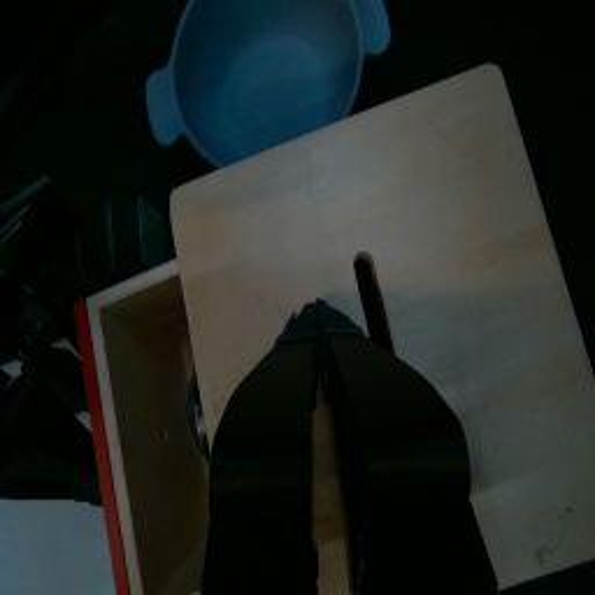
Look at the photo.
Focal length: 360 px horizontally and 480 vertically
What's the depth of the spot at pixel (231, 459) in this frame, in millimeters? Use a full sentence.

The spot at pixel (231, 459) appears at a camera distance of 72 millimeters.

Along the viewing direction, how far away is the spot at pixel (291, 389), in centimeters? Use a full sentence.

In camera coordinates, the spot at pixel (291, 389) has a depth of 9 centimeters.

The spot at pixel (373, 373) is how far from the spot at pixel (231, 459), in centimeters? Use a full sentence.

The spot at pixel (231, 459) and the spot at pixel (373, 373) sit about 4 centimeters from each other.

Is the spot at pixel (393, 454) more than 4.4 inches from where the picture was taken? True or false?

false

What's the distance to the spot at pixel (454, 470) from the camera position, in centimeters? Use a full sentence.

Seen from the camera, the spot at pixel (454, 470) lies at a depth of 7 centimeters.

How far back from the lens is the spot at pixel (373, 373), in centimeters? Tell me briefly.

The depth of the spot at pixel (373, 373) is 10 centimeters.

